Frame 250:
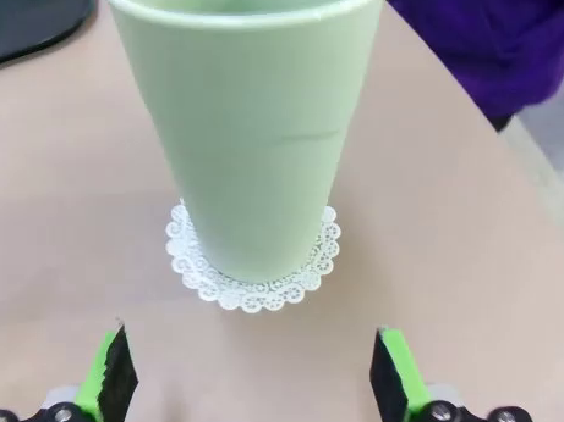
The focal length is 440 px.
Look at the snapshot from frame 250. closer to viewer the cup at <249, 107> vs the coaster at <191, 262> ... The cup
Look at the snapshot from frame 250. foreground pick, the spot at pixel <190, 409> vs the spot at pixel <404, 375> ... The spot at pixel <404, 375>
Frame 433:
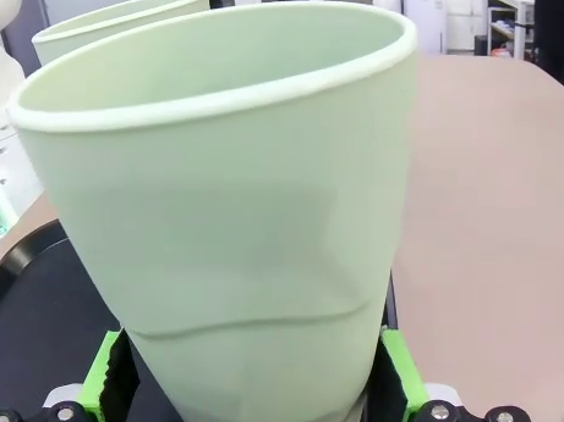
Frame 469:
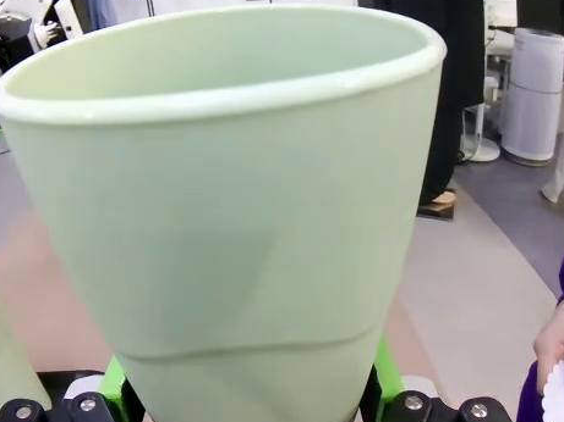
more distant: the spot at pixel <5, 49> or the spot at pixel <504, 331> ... The spot at pixel <504, 331>
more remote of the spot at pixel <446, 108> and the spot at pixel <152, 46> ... The spot at pixel <446, 108>
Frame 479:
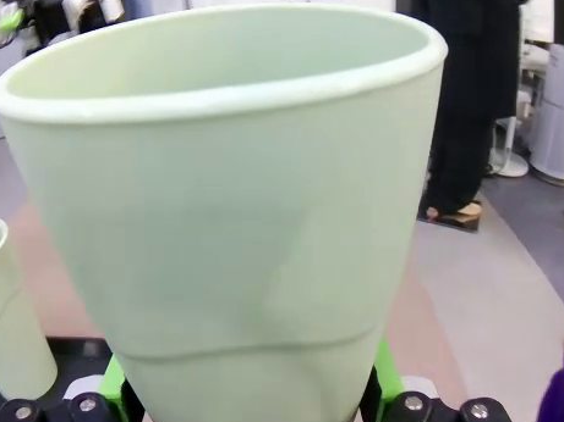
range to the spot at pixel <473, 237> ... 205.7 centimeters
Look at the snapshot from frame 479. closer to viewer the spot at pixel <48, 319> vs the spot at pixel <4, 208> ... The spot at pixel <48, 319>
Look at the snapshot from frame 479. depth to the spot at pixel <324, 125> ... 5.2 centimeters
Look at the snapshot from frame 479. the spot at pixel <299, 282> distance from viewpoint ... 6.6 centimeters
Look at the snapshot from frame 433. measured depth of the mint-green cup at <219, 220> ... 6.3 centimeters
